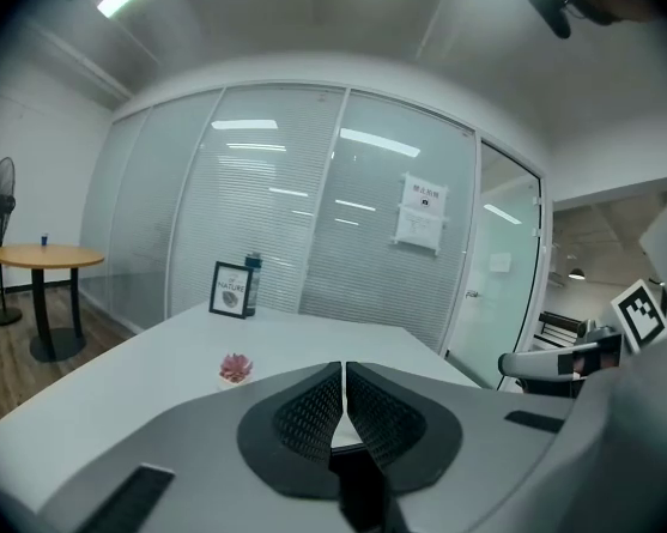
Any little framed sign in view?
Yep
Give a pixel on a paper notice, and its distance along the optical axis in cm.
(423, 218), 110.9 centimeters
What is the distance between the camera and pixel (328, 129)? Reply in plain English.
The camera sees pixel (328, 129) at a depth of 111.2 centimeters.
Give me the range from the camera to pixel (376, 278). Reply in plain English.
Pixel (376, 278) lies at roughly 113.0 centimeters from the camera.
